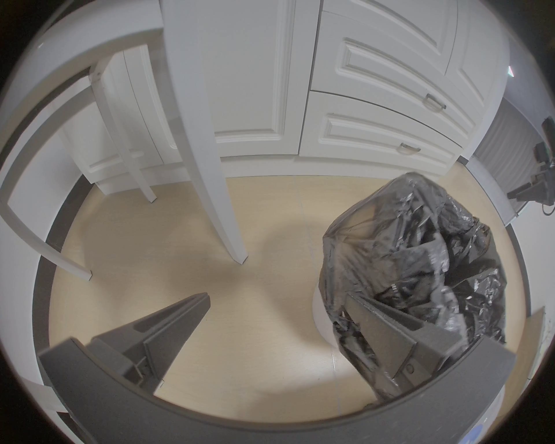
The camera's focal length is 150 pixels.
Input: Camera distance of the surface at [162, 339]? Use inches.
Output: 2 inches
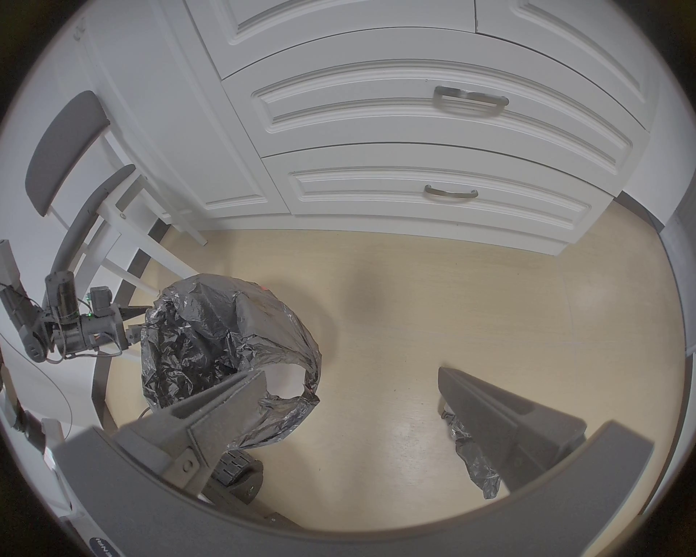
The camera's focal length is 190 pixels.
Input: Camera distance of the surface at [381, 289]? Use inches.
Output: 18 inches
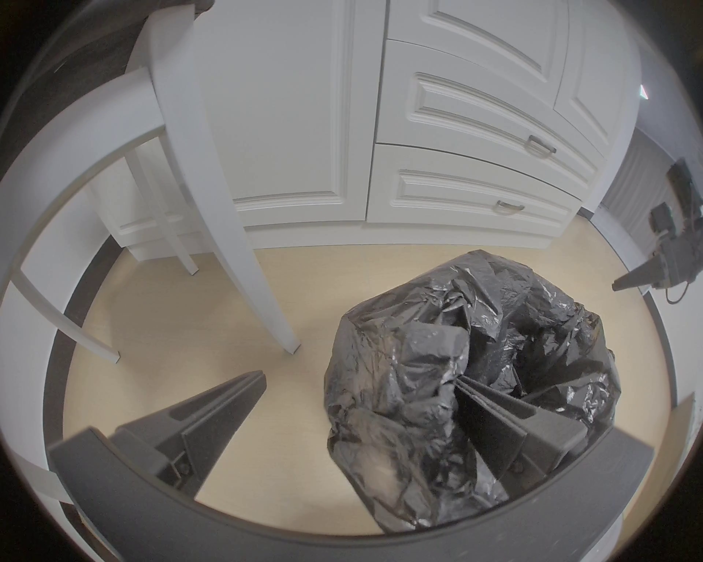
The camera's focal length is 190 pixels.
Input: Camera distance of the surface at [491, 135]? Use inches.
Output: 11 inches
